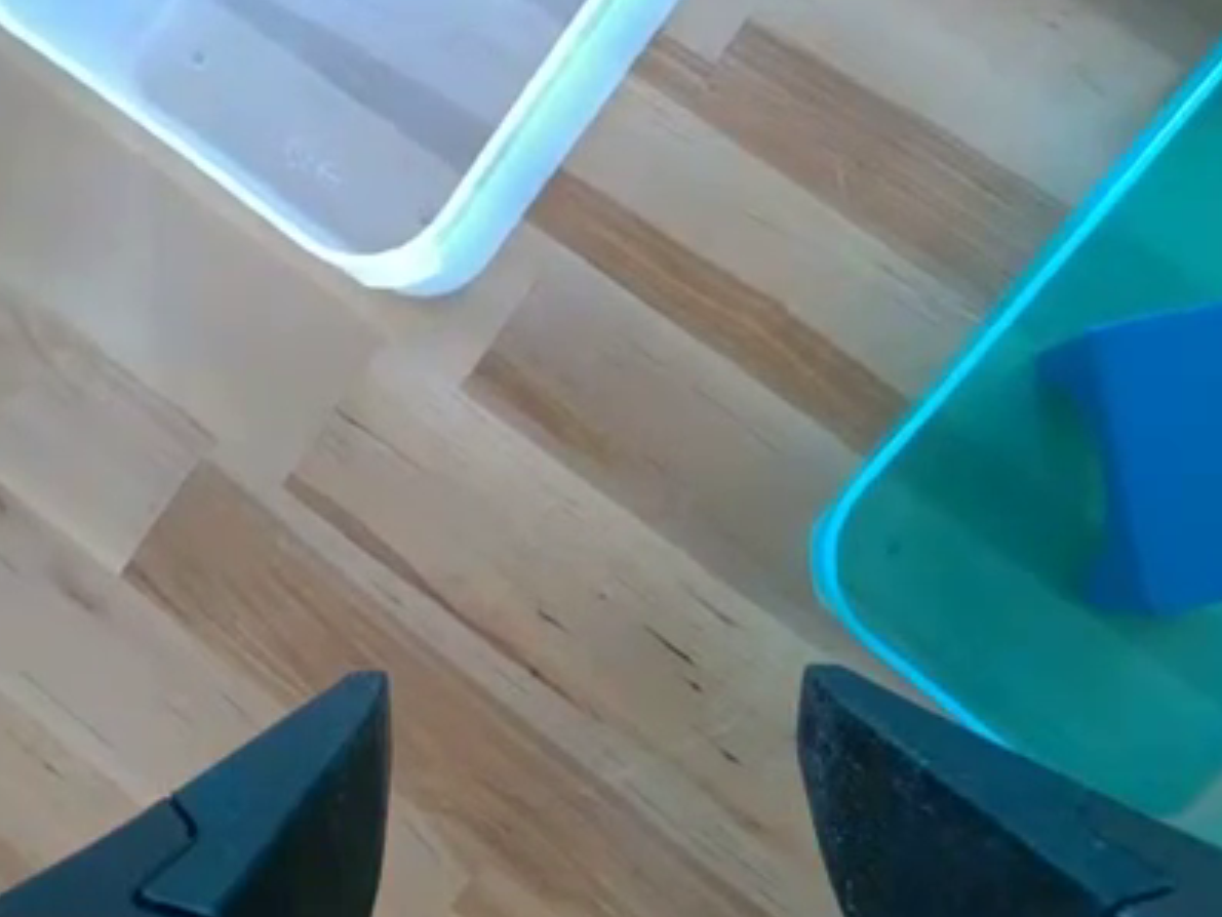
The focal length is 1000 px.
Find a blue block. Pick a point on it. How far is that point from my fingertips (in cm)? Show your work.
Where the fingertips would meet: at (604, 709), depth ≈ 10.9 cm
Blue block: at (1152, 376), depth ≈ 20.4 cm
Forward = object depth - fingertip depth = 20.4 - 10.9 = 9.5 cm
Right of the fingertips ≈ 12.2 cm
Down from the fingertips ≈ -5.2 cm
Distance = √(forward² + right² + down²) = √(9.5² + 12.2² + (-5.2)²) = 16.3 cm
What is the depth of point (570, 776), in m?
0.249
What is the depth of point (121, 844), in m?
0.067
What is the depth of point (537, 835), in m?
0.249
